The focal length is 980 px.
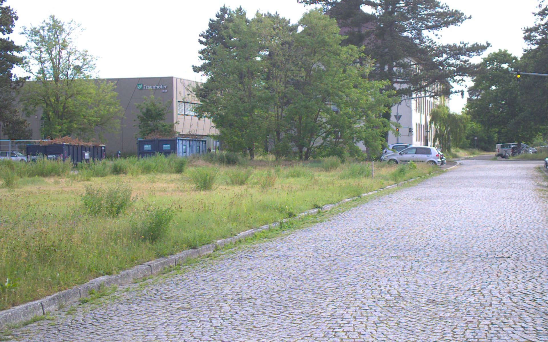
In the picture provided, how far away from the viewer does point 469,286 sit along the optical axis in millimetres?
10385

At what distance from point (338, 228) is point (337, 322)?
10.3m

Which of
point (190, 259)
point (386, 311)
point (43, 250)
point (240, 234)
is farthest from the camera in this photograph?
point (240, 234)

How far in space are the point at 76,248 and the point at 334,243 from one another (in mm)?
5003

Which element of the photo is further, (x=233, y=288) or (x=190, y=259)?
(x=190, y=259)

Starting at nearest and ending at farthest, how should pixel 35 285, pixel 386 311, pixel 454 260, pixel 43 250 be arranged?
pixel 386 311 < pixel 35 285 < pixel 43 250 < pixel 454 260

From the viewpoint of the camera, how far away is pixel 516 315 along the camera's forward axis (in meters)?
8.77

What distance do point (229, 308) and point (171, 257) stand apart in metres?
4.18

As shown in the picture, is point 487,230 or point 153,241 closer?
point 153,241

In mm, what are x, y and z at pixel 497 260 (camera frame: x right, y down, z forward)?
(2994, 1227, 13023)

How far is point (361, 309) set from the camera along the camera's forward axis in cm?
903

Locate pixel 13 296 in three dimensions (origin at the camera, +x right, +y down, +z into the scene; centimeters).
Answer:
(-255, 127, 964)

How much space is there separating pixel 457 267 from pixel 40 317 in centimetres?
533

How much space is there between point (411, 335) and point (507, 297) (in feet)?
7.03

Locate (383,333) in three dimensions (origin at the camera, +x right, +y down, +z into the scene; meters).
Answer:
(0.92, 1.37, 8.15)

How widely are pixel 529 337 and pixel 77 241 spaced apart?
7.00 metres

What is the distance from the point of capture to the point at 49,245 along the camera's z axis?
11.9m

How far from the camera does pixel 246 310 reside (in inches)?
365

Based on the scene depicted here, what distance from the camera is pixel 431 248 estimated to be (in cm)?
1427

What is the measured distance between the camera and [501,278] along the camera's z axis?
36.5 feet

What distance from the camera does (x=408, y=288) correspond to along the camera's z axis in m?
10.3

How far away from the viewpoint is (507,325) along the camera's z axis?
8.38 m

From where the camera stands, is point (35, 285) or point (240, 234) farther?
point (240, 234)
